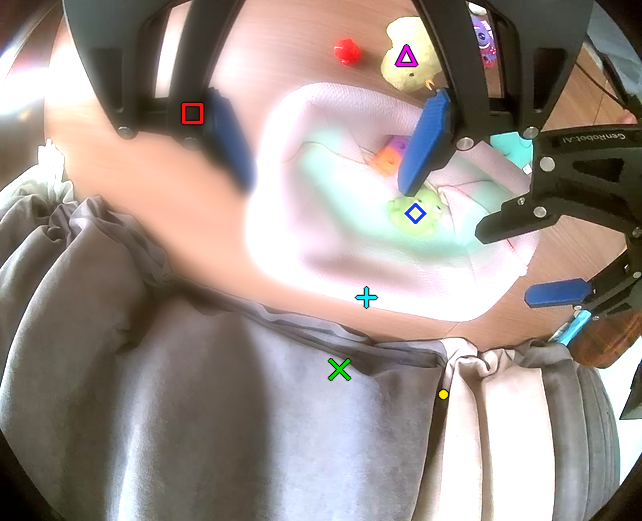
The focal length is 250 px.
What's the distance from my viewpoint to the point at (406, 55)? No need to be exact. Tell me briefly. Looks like 0.14 m.
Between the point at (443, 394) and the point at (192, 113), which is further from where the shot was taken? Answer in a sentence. The point at (443, 394) is further.
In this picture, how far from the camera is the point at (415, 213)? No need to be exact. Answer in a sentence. The point at (415, 213) sits about 0.21 m away.
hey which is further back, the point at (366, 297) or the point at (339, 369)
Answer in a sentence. The point at (339, 369) is the more distant one.
